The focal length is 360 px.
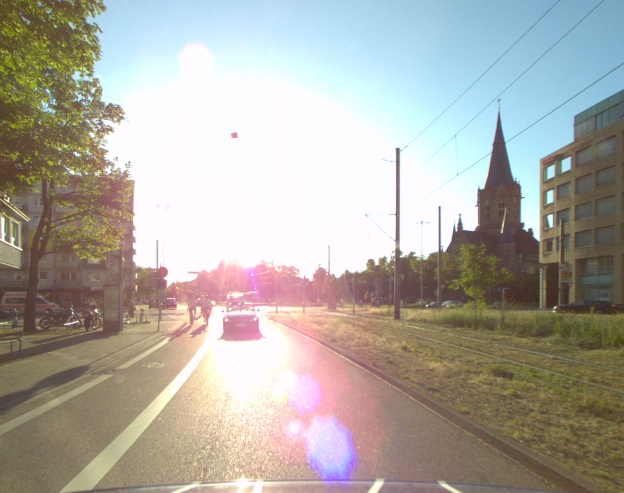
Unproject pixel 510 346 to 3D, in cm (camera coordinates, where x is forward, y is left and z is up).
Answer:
(1192, -610, -322)

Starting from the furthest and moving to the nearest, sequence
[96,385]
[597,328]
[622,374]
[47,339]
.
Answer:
[47,339] > [597,328] > [622,374] > [96,385]

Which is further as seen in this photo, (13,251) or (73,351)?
(13,251)

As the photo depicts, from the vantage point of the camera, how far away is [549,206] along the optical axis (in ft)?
191

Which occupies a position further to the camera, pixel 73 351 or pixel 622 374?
pixel 73 351

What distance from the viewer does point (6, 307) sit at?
99.4ft

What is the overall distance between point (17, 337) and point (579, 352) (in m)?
20.4

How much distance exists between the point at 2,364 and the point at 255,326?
395 inches

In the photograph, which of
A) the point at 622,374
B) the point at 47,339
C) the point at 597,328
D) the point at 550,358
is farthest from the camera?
the point at 47,339

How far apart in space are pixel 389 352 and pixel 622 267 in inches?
1947

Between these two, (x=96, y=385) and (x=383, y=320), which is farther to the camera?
(x=383, y=320)

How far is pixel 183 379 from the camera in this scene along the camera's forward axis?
7077 millimetres

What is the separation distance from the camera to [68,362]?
8.47m

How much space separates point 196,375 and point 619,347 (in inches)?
432

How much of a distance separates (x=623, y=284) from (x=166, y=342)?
173 ft

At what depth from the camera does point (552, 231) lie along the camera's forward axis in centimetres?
5686

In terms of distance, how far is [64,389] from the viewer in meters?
6.13

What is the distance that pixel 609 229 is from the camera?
49.0m

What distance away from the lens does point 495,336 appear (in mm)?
14202

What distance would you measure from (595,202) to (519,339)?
47.2m

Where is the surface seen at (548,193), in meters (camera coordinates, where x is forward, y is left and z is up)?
(59.46, -33.43, 6.94)

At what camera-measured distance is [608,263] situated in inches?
2050

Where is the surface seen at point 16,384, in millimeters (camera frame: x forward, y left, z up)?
(6101, 6053, -2765)
